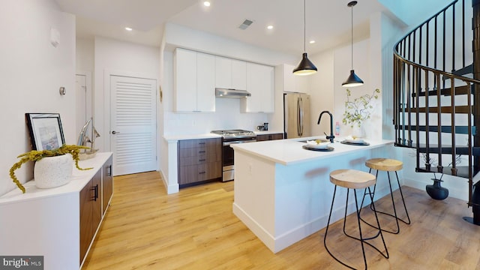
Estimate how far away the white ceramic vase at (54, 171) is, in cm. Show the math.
Edge pixels: (33, 171), (72, 171)
True size ≈ 28.3 cm
Size in the image = 72 - 33 = 39 px
Focal length ≈ 190 px
Distance = focal length * true size / size in the image = 190 * 28.3 / 39 = 137.9 cm
